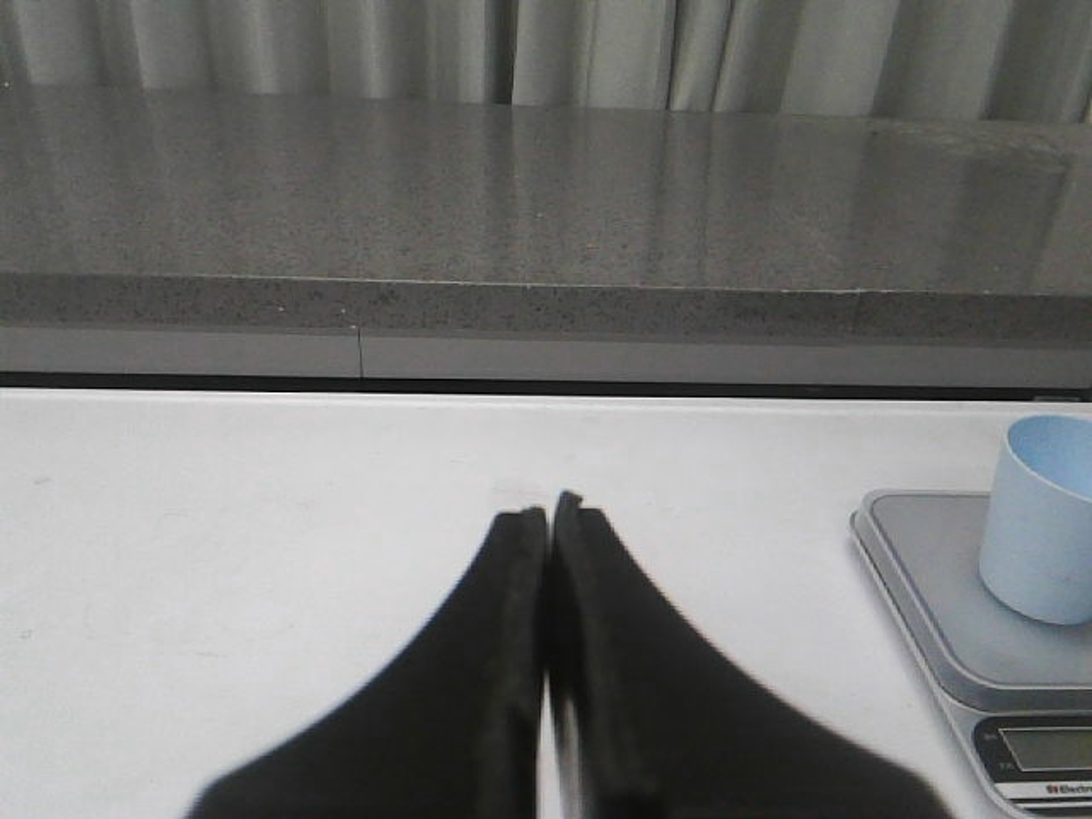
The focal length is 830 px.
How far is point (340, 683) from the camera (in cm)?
41.4
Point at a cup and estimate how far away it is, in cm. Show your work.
Pixel: (1036, 541)
Endpoints: (1035, 417), (1035, 618)
Apparent span = 618 − 417 = 201 px
Actual span ≈ 10.0 cm
Depth = focal length × actual span ÷ apparent span = 830 × 10.0 ÷ 201 = 41.3 cm
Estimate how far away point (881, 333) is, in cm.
64.2
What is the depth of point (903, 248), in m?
0.702
